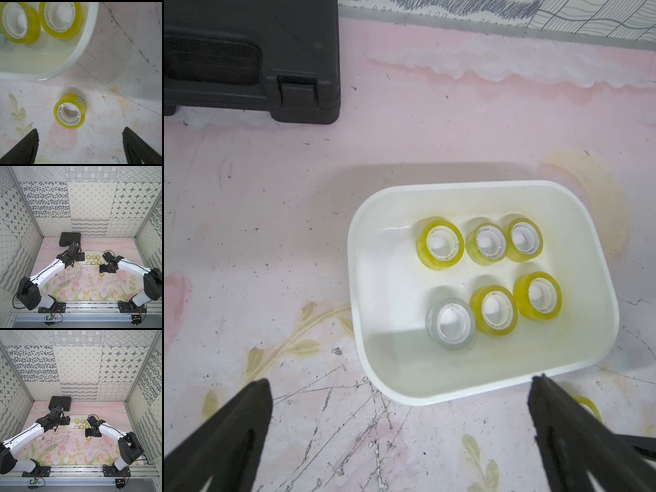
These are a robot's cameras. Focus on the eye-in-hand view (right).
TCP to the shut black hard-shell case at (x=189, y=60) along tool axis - 23.9 cm
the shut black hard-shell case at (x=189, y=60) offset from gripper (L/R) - 19.6 cm to the left
